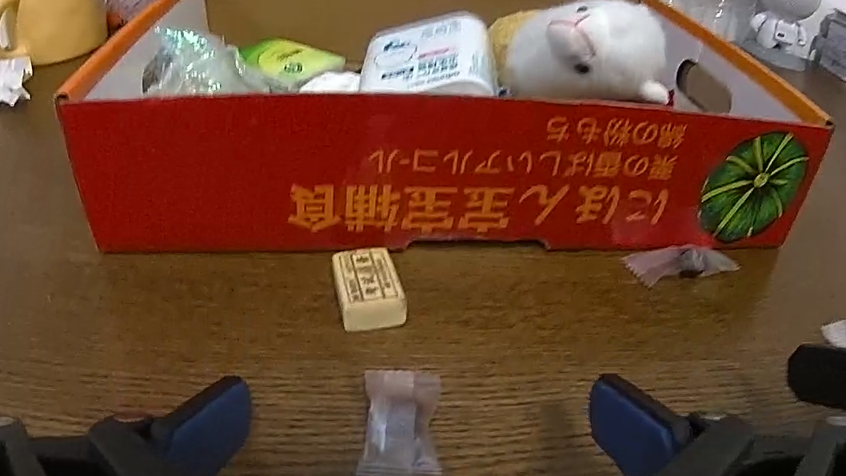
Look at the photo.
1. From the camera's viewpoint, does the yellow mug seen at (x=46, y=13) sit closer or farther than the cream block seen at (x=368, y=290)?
farther
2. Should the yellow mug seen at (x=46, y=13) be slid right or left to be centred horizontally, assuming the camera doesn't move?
right
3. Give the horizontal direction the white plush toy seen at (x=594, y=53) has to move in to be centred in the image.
left
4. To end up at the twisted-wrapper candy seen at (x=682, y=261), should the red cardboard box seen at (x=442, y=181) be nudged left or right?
right
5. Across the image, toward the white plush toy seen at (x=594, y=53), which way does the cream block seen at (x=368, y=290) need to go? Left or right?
right
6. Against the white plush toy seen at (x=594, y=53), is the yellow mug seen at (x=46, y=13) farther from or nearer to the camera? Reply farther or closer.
farther
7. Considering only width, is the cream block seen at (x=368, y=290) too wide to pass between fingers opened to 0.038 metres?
No
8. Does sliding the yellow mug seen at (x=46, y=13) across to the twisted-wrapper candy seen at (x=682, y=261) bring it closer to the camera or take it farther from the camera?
closer
